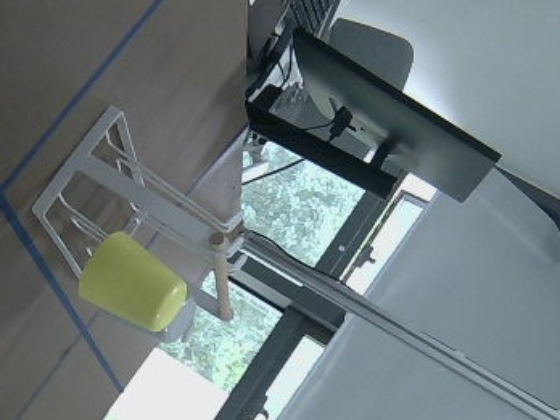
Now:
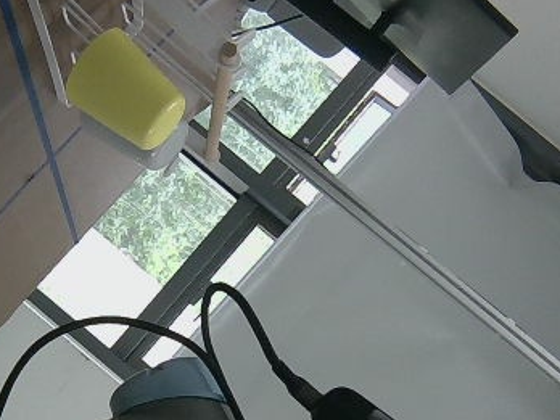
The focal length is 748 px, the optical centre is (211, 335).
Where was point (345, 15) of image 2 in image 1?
[343, 153]
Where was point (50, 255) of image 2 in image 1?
[99, 407]
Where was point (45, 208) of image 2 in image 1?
[85, 372]
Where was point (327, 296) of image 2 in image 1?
[384, 397]
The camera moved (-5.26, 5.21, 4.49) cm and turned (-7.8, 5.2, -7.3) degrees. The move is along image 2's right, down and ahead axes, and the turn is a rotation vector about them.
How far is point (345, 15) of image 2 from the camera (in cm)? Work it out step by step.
In image 1: (343, 153)
Lens distortion: small
Corrected for the turn = (343, 153) rotated by (7.8, -5.2, 7.3) degrees = (307, 59)
Disparity in y = 59 - 15 = 44 px
Pixels from centre = 59 - 335 = -276 px
Depth = (focal length * move down - pixels from centre * move ahead) / disparity = (748 * 5.21 - (-276) * 4.49) / 44 = (3897.08 - (-1239.24)) / 44 = 5136.32 / 44 = 116.7 cm
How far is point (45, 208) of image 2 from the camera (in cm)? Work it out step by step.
In image 1: (85, 372)
Lens distortion: small
Corrected for the turn = (85, 372) rotated by (7.8, -5.2, 7.3) degrees = (16, 249)
Disparity in y = 249 - 208 = 41 px
Pixels from centre = 249 - 335 = -86 px
Depth = (focal length * move down - pixels from centre * move ahead) / disparity = (748 * 5.21 - (-86) * 4.49) / 41 = (3897.08 - (-386.14)) / 41 = 4283.22 / 41 = 104.5 cm
